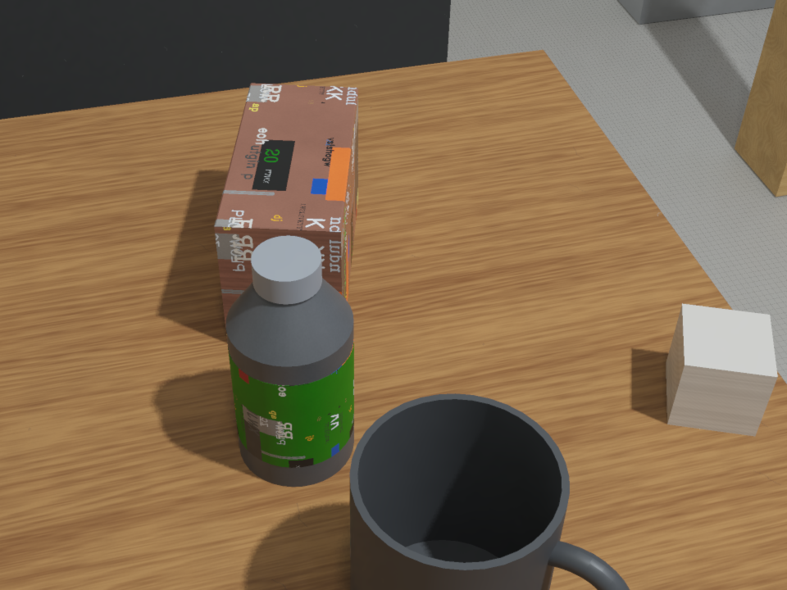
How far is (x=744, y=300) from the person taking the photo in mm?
1657

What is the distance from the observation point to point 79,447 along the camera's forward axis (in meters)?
0.548

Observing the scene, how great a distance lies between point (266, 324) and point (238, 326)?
1.6cm

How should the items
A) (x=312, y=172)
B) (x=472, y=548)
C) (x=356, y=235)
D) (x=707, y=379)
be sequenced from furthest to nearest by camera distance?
1. (x=356, y=235)
2. (x=312, y=172)
3. (x=707, y=379)
4. (x=472, y=548)

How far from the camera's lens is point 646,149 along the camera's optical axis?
1.940 meters

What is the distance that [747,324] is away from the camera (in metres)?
0.559

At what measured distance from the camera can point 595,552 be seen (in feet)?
1.671

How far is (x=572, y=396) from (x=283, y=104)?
230 millimetres

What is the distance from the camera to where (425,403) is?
441mm

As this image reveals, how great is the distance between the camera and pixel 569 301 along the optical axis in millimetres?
634

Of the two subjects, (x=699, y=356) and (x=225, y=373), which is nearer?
(x=699, y=356)

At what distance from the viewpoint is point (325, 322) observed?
1.575ft

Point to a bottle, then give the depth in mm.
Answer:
(292, 366), 476 mm

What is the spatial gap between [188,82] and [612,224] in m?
0.525

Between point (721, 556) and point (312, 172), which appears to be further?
point (312, 172)

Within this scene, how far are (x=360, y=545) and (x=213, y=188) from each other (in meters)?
0.348

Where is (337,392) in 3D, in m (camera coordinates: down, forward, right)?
(0.044, 0.501, -0.025)

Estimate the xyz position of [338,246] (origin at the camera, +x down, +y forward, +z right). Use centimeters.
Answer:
(-2.4, 55.3, -2.7)
